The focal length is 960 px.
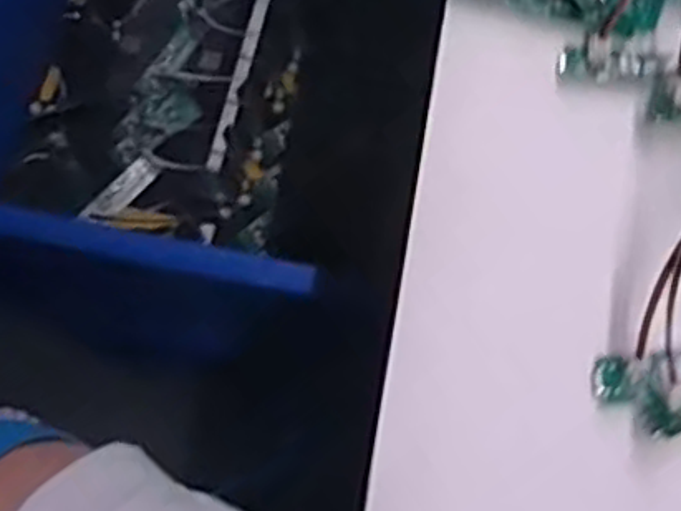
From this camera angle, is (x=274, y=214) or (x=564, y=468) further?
(x=274, y=214)

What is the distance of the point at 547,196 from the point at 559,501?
11.4 cm

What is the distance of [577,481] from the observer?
0.345 meters

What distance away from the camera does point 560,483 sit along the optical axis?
34.7 centimetres

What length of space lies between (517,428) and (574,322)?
0.149 ft

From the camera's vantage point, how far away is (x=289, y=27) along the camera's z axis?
0.879 metres

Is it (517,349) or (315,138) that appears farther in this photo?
(315,138)

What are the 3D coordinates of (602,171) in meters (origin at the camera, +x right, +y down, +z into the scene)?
(0.101, -0.032, 0.361)

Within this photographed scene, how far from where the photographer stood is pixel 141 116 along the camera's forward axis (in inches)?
34.08

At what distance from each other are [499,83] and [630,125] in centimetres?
5.3

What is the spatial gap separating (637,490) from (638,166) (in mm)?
119

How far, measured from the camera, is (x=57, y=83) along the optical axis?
0.884 meters

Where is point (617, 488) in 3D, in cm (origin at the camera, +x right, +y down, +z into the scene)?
(9.9, 8.3, 33.9)

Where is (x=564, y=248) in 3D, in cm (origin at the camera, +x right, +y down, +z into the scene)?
(8.7, -0.3, 36.6)

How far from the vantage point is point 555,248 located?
36.7 cm

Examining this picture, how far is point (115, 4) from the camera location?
0.937 metres

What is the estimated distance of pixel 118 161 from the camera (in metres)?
0.855

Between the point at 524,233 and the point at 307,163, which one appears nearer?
the point at 524,233

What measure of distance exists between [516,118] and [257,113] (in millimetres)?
515

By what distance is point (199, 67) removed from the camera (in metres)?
0.873

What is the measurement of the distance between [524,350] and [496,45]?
11.9 centimetres
